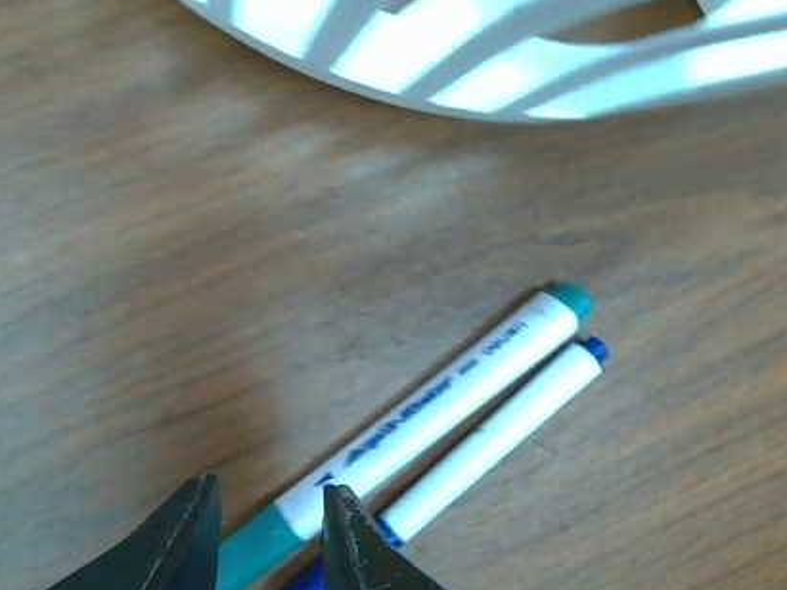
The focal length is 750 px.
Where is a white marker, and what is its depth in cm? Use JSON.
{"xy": [552, 315], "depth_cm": 18.3}
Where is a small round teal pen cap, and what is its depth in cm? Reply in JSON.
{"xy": [267, 539], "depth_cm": 18.1}
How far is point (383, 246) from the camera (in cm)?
18.5
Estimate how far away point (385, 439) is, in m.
0.183
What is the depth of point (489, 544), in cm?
20.0
